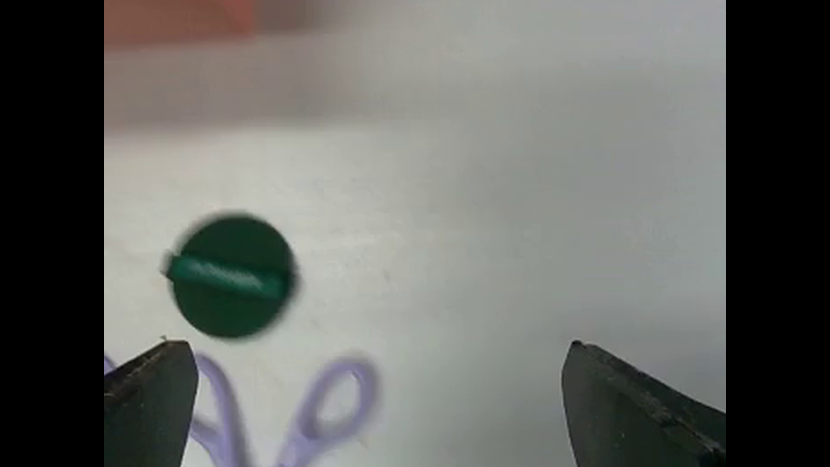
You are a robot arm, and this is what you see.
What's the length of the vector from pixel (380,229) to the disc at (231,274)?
0.064 metres
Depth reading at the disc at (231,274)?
0.285 metres
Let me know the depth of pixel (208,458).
0.281 metres
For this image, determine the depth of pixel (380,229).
0.287 metres
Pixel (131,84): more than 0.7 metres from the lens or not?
No
